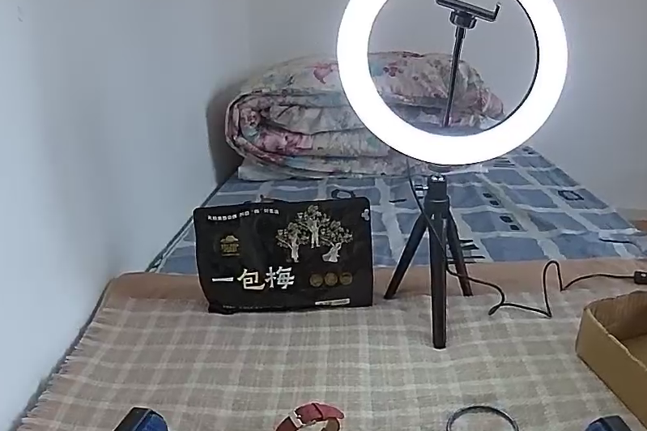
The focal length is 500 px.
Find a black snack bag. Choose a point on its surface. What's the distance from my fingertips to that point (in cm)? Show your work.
Where the fingertips would meet: pixel (369, 404), depth ~ 13.1 cm
Black snack bag: pixel (266, 254), depth ~ 64.6 cm
Ahead = object depth - fingertip depth = 64.6 - 13.1 = 51.5 cm
Right of the fingertips ~ -13.6 cm
Down from the fingertips ~ -6.1 cm
Distance = sqrt(ahead**2 + right**2 + down**2) = sqrt(51.5**2 + (-13.6)**2 + (-6.1)**2) = 53.6 cm
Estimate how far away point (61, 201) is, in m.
0.569
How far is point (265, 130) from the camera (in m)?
1.248
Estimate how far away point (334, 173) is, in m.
1.318
